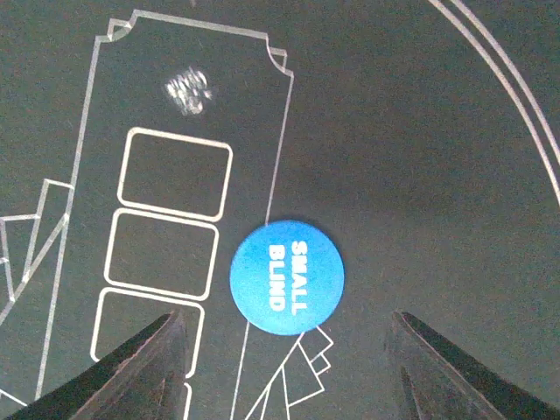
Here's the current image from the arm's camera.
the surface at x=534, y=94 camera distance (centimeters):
14.9
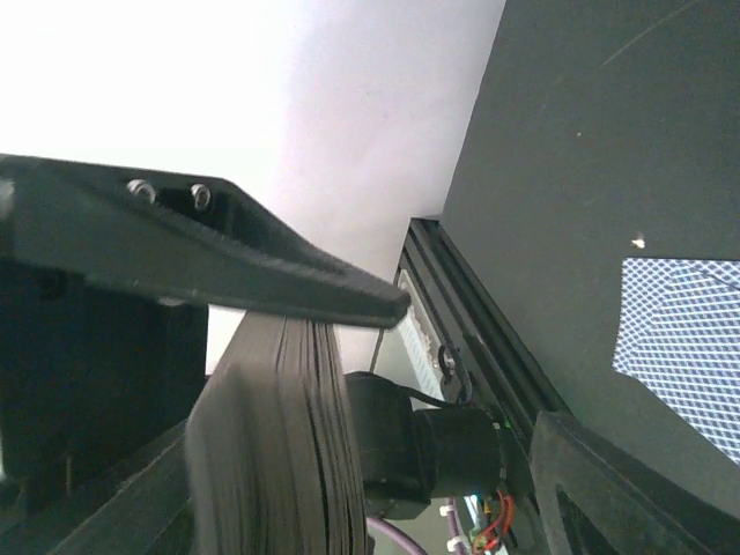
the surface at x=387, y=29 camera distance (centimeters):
45.2
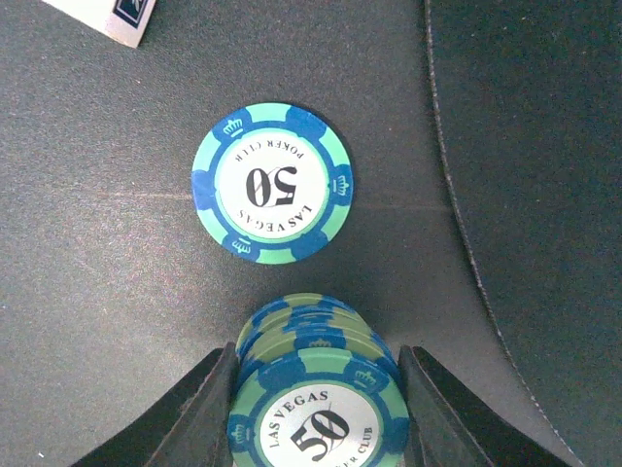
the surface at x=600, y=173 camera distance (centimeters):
9.6
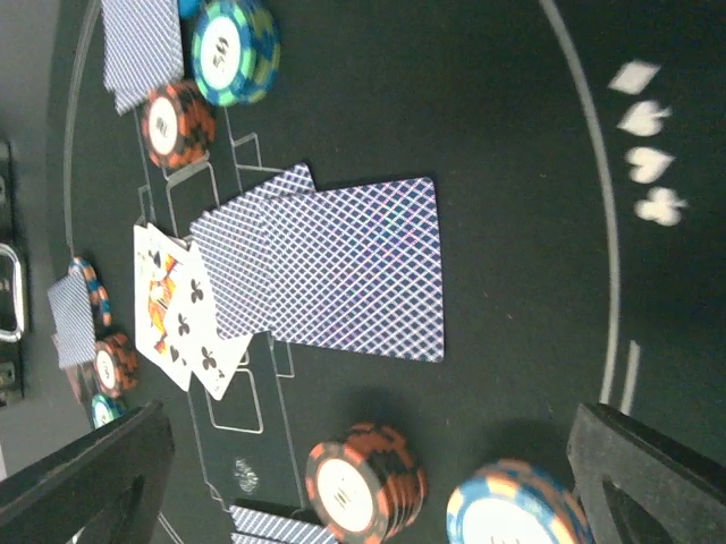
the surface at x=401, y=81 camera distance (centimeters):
14.8
